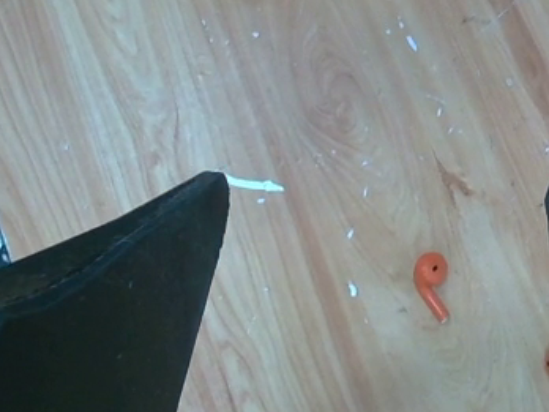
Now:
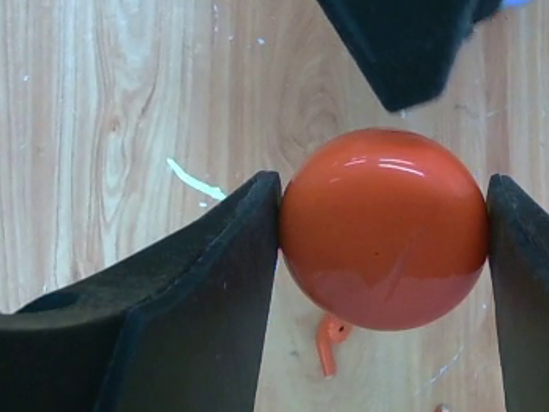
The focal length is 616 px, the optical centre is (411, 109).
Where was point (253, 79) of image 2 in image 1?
[261, 70]
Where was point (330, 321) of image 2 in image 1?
[421, 264]
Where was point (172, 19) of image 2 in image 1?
[170, 47]
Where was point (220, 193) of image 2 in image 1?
[272, 184]
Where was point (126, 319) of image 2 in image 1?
on the gripper
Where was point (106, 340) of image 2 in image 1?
on the gripper
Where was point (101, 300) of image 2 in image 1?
on the gripper
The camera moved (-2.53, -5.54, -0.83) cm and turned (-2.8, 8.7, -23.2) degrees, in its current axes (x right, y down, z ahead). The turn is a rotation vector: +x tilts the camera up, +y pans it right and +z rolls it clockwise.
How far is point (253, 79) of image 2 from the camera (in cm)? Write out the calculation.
In image 1: (261, 70)
Lens distortion: small
Corrected for the turn = (261, 70) rotated by (2.8, -8.7, 23.2) degrees = (194, -41)
Shift in y = -41 - 79 = -120 px
Pixels from centre = -41 - 109 = -150 px
Depth = (focal length * move down - pixels from centre * move ahead) / shift = (616 * (-5.54) - (-150) * (-0.83)) / (-120) = (-3412.64 - 124.5) / (-120) = -3537.14 / (-120) = 29.5 cm
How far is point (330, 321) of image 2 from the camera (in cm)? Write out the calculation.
In image 1: (421, 264)
Lens distortion: small
Corrected for the turn = (421, 264) rotated by (2.8, -8.7, 23.2) degrees = (273, 208)
Shift in y = 208 - 321 = -113 px
Pixels from centre = 208 - 109 = 99 px
Depth = (focal length * move down - pixels from centre * move ahead) / shift = (616 * (-5.54) - 99 * (-0.83)) / (-113) = (-3412.64 - (-82.17)) / (-113) = -3330.47 / (-113) = 29.5 cm
